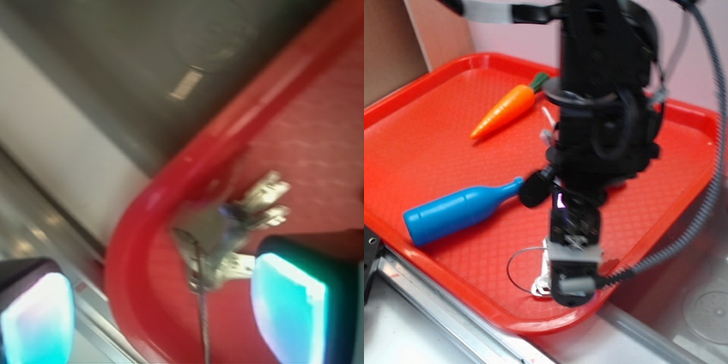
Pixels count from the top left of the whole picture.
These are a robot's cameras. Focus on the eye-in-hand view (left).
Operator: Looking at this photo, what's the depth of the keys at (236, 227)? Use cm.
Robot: Around 10.9 centimeters
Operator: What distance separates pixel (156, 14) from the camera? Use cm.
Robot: Around 10.9 centimeters
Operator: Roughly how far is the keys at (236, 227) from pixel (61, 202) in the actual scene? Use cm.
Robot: Around 8.8 centimeters
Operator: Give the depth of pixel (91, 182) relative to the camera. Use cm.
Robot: Around 12.3 centimeters
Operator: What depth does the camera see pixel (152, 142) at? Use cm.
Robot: Around 11.7 centimeters
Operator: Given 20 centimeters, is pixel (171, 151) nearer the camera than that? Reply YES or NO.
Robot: YES
